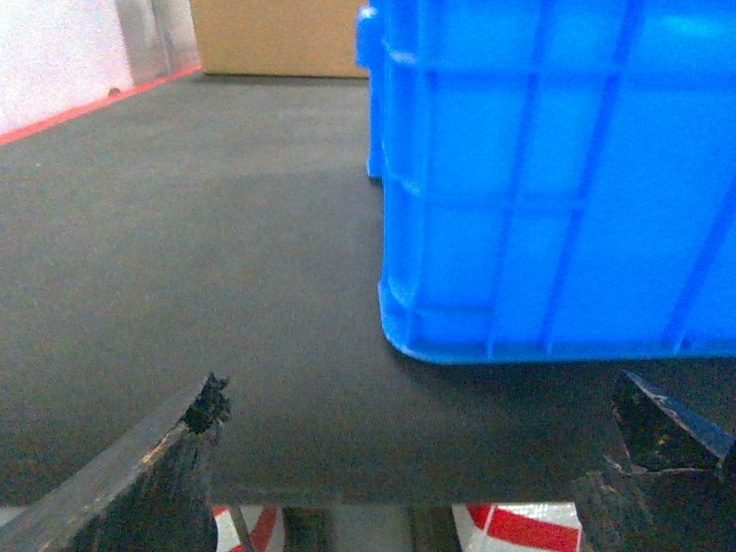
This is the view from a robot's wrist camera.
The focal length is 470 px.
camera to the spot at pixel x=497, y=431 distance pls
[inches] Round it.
Roughly 8 inches

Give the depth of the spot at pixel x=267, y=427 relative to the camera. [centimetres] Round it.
Roughly 21 centimetres

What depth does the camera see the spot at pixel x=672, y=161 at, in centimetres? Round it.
Roughly 18 centimetres

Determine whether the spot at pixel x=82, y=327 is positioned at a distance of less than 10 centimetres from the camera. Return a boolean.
False

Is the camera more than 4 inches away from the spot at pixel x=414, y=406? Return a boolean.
True

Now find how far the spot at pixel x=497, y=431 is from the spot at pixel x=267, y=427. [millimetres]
Roughly 102 millimetres

